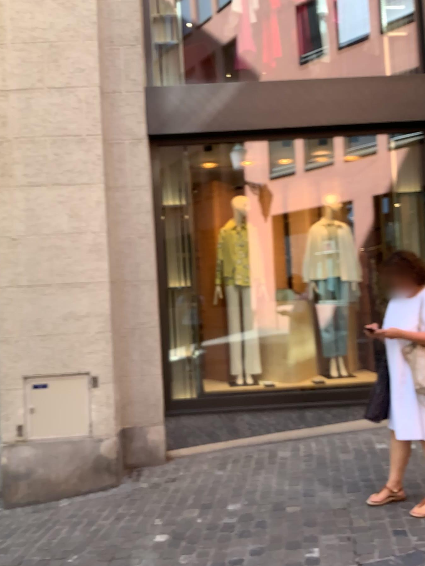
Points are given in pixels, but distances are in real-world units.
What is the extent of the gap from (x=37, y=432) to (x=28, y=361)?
0.60m

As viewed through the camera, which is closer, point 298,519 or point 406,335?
point 406,335

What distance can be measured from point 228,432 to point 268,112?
3049mm

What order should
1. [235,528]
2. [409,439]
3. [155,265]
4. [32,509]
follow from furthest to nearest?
1. [155,265]
2. [32,509]
3. [235,528]
4. [409,439]

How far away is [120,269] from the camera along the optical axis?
4599mm

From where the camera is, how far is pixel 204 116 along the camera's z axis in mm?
4731

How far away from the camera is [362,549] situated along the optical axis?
9.11 feet

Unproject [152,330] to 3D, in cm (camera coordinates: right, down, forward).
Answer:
(-54, 44, 463)

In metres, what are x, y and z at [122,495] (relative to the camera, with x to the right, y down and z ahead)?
(-0.71, 1.66, 3.97)

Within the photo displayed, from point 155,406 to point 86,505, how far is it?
1.04 metres

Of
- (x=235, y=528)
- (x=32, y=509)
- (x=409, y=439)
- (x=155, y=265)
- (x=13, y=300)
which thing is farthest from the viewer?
(x=155, y=265)

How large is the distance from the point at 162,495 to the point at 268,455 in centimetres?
101

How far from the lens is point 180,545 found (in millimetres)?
3099

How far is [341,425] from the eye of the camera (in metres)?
4.82

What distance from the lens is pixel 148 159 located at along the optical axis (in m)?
4.65

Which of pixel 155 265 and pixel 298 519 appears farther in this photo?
pixel 155 265

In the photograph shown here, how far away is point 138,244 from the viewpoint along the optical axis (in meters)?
4.61

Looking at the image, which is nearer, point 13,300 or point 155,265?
point 13,300

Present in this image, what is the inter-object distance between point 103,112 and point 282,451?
338cm

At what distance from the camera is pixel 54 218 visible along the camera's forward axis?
4407 mm

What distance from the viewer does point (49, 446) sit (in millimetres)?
4260

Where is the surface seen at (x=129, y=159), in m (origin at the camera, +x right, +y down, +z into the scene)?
(-0.75, -1.12, 4.62)

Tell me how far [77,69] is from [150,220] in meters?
1.47
